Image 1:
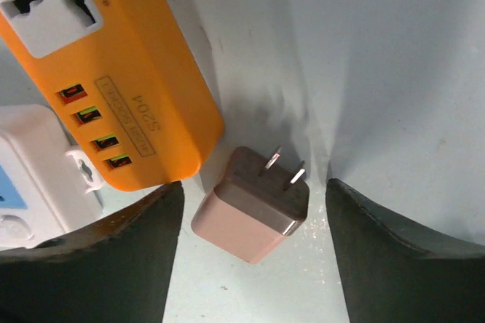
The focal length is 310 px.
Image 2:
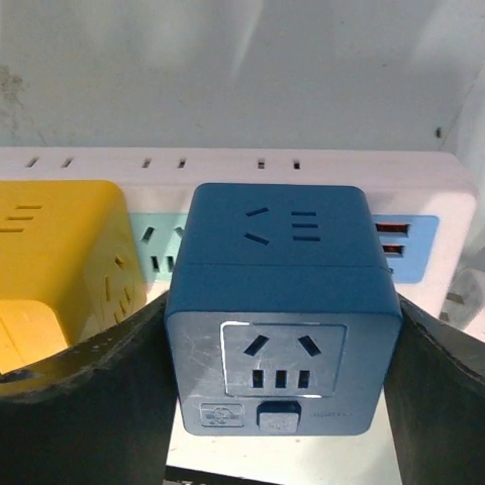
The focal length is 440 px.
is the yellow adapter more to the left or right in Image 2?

left

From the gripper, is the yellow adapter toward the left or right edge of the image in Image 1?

left

